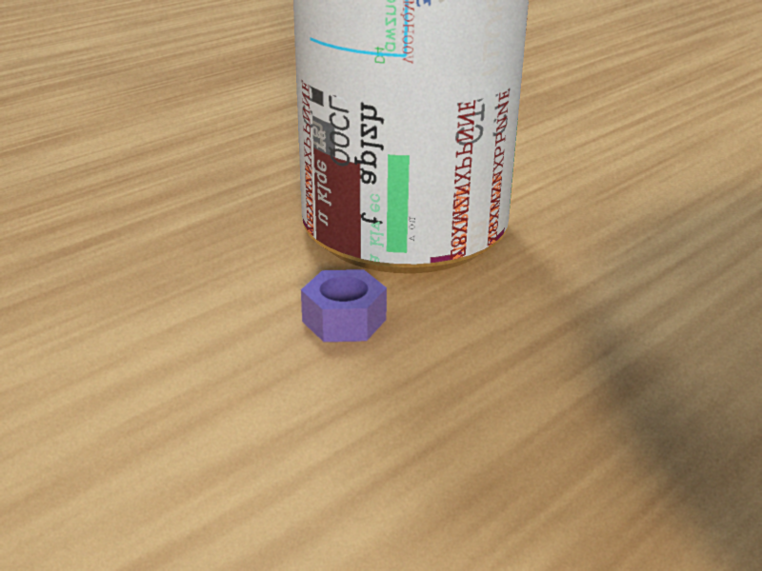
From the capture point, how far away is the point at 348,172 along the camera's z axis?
20.6cm

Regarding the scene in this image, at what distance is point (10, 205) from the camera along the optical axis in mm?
249

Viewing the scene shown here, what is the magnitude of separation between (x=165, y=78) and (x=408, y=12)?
181mm

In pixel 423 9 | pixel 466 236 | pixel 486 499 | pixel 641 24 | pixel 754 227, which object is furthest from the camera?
pixel 641 24

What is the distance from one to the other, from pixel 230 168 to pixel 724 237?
0.14 m

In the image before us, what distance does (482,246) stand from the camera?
0.22 metres

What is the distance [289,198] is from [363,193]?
53 mm

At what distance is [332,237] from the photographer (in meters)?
0.22

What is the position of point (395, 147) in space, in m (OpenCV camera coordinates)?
(0.003, -0.030, 0.199)

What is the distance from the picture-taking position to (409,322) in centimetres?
20.1

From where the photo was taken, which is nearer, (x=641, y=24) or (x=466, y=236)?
(x=466, y=236)

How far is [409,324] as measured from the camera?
0.657 ft

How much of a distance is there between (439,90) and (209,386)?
0.254 feet

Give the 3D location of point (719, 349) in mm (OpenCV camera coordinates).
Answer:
(72, 14, 193)

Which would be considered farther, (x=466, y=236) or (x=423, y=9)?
(x=466, y=236)

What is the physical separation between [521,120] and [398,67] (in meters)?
0.13

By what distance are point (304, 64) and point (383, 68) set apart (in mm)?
23

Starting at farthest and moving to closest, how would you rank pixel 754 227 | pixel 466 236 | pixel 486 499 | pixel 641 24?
pixel 641 24 > pixel 754 227 > pixel 466 236 > pixel 486 499

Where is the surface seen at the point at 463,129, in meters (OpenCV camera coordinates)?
(0.018, -0.034, 0.199)

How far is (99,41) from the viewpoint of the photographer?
1.253 ft

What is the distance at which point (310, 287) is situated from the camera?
19.7 centimetres

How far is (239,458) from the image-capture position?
0.16 meters
